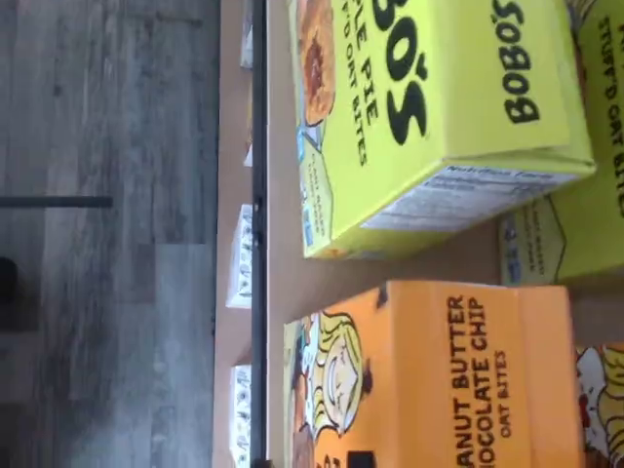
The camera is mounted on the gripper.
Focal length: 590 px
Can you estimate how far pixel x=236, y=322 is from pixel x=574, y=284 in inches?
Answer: about 27.3 inches
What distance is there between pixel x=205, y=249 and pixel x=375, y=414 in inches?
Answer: about 35.2 inches
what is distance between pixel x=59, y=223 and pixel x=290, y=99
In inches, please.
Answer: about 30.7 inches
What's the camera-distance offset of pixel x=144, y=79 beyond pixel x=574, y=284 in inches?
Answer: about 30.8 inches
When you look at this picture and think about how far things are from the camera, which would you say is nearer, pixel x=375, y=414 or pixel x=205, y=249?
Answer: pixel x=375, y=414
